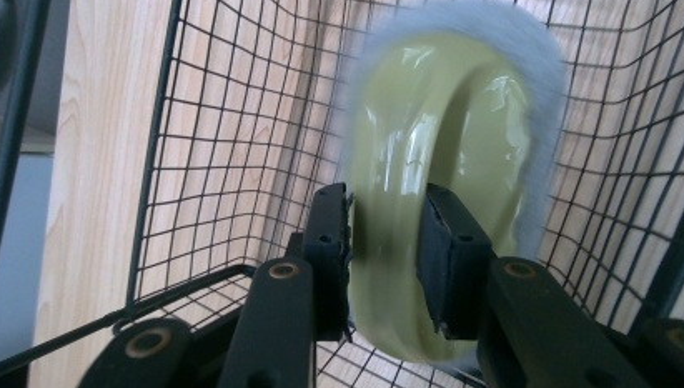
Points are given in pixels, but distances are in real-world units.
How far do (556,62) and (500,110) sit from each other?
0.051 metres

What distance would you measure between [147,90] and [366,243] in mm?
211

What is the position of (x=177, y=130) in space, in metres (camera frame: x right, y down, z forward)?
(-0.104, -0.040, 0.228)

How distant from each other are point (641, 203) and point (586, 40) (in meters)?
0.067

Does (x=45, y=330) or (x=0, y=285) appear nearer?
(x=45, y=330)

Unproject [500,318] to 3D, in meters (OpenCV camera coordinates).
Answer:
(0.029, 0.023, 0.066)

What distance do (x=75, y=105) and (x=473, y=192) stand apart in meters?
0.291

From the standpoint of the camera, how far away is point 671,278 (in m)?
0.060

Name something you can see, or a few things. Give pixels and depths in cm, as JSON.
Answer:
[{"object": "green brush", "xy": [445, 150], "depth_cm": 10.8}]

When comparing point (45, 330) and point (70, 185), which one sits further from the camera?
point (45, 330)

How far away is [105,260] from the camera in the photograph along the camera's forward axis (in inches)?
10.61

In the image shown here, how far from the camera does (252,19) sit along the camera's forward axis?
198mm

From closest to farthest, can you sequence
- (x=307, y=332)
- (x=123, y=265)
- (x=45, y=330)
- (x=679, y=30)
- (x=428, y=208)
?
1. (x=307, y=332)
2. (x=428, y=208)
3. (x=679, y=30)
4. (x=123, y=265)
5. (x=45, y=330)

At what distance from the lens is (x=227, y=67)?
0.209 meters

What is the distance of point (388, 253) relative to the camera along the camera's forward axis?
9.5 cm

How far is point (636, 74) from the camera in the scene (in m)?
0.134

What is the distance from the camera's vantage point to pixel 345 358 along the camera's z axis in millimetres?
193

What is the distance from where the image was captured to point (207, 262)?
0.227 m
